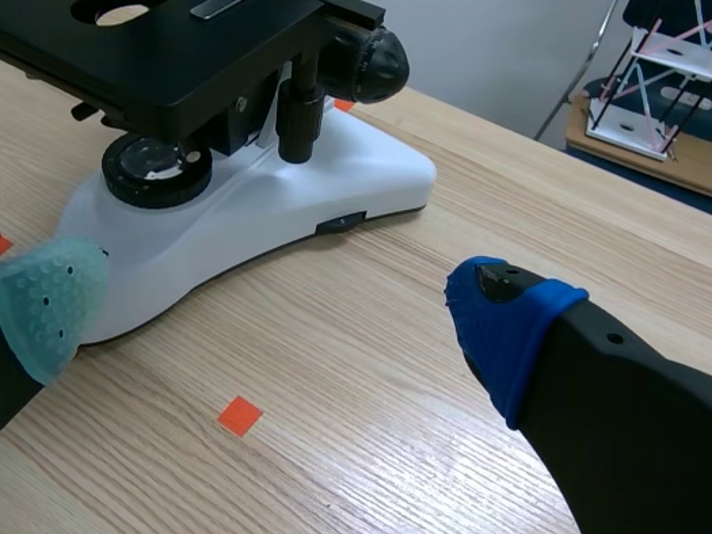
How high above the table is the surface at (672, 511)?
approx. 0.234 m

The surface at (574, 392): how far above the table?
approx. 0.226 m

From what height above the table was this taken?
approx. 0.303 m

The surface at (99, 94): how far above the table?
approx. 0.180 m

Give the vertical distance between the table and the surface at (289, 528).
approx. 0.000 m

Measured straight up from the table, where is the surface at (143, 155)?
approx. 0.088 m

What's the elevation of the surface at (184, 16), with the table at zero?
approx. 0.186 m

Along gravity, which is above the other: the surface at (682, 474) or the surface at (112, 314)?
the surface at (682, 474)

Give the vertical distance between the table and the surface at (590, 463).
approx. 0.222 m

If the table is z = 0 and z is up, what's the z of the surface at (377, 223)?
approx. 0.000 m

